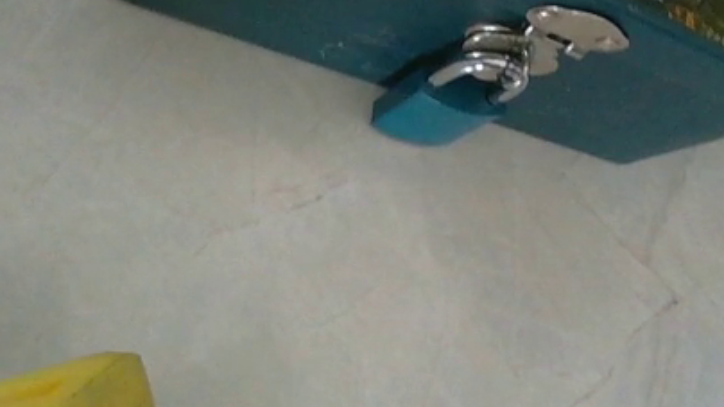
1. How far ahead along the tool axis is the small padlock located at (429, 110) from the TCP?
The small padlock located at (429, 110) lies ahead of the gripper tips, along the gripper axis, by 3.3 in.
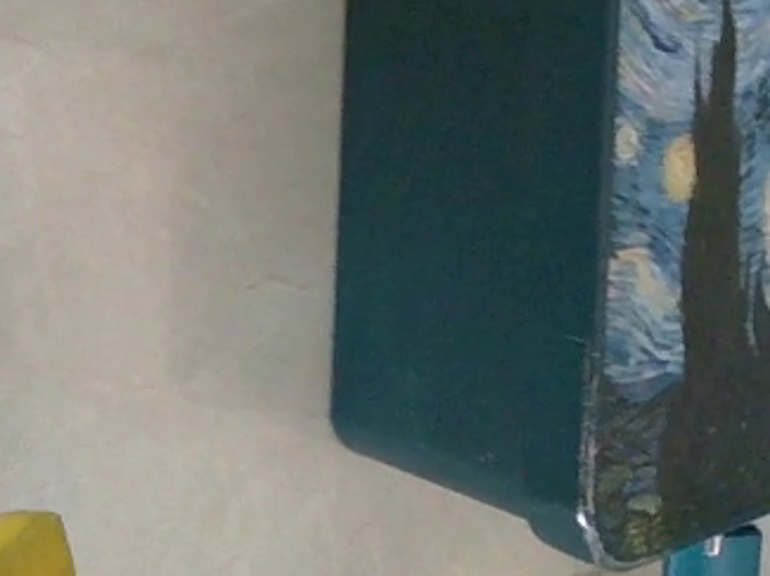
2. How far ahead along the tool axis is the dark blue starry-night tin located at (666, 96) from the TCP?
The dark blue starry-night tin located at (666, 96) lies ahead of the gripper tips, along the gripper axis, by 3.2 in.
